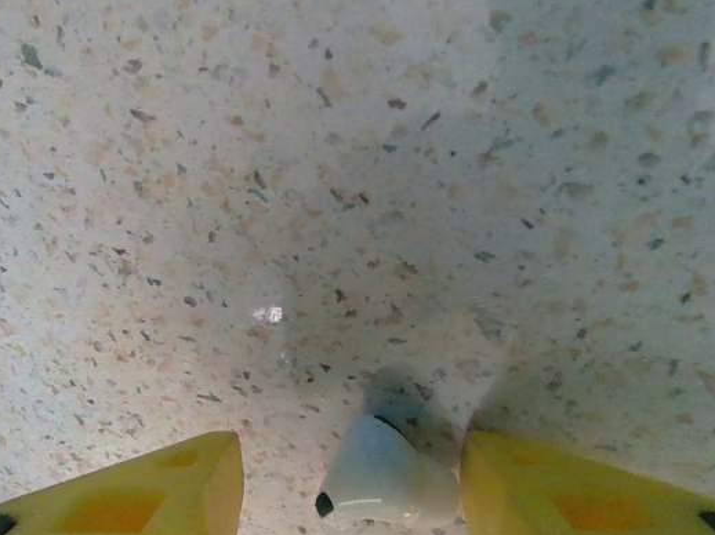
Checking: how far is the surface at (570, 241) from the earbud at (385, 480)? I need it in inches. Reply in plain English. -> The straight-line distance between the surface at (570, 241) and the earbud at (385, 480) is 1.8 in.
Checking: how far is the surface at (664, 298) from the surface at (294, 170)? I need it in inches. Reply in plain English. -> The straight-line distance between the surface at (664, 298) and the surface at (294, 170) is 2.1 in.
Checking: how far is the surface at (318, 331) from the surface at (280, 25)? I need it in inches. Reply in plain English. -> The straight-line distance between the surface at (318, 331) and the surface at (280, 25) is 1.9 in.
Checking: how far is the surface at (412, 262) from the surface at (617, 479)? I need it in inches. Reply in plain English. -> The straight-line distance between the surface at (412, 262) and the surface at (617, 479) is 1.6 in.
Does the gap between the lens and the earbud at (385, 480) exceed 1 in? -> yes
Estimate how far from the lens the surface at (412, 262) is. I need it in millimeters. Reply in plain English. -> The range from the camera to the surface at (412, 262) is 79 mm.
